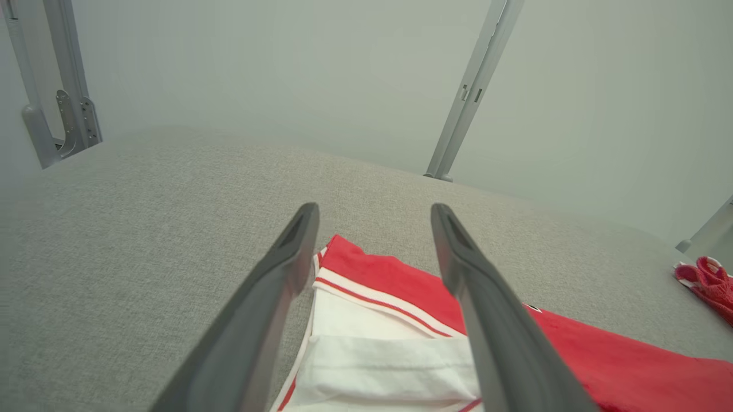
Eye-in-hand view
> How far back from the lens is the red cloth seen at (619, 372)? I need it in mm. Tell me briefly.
Around 233mm.
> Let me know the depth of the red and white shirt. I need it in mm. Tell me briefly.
210mm or so.
